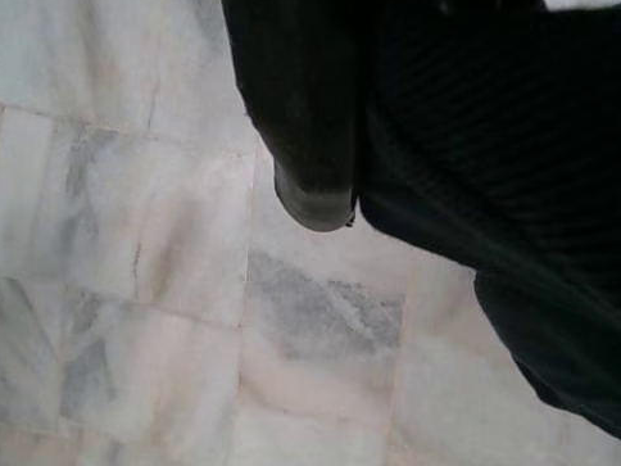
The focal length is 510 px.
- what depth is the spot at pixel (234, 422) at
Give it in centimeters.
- 82.8 centimeters
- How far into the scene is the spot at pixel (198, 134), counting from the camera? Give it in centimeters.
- 79.1 centimeters
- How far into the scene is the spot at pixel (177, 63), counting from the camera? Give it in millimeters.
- 788 millimeters
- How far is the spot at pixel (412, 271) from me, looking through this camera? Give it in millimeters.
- 707 millimeters
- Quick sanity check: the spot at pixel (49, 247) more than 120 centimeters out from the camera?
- No
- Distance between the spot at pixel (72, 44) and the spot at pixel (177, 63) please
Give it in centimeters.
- 19.2 centimeters
